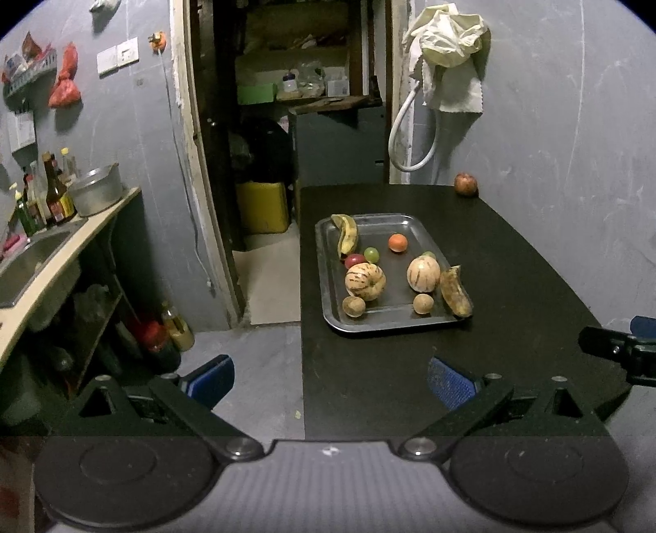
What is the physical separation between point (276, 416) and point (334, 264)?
0.800 metres

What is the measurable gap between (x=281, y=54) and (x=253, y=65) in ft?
0.727

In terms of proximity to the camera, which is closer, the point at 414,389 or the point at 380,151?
the point at 414,389

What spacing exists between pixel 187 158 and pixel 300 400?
98.9cm

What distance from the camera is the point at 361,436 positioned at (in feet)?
0.905

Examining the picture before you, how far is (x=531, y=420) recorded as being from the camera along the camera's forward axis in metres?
0.063

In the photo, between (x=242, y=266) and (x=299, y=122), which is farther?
(x=242, y=266)

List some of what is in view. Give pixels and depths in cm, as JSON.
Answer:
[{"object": "matt black tabletop", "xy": [512, 287], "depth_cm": 44.9}]

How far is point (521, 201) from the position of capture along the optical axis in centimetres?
57.4

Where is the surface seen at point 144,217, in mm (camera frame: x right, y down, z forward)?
(-731, -266, 1001)

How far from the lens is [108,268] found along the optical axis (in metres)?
0.968

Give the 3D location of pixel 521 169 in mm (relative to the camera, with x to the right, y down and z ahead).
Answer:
(423, -259, 551)

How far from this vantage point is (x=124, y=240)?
3.377 ft

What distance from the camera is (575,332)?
1.178 ft

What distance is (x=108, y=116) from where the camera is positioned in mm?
740

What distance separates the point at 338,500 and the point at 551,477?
0.137ft

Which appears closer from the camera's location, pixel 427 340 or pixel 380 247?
pixel 427 340

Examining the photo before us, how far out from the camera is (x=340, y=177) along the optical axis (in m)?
1.434
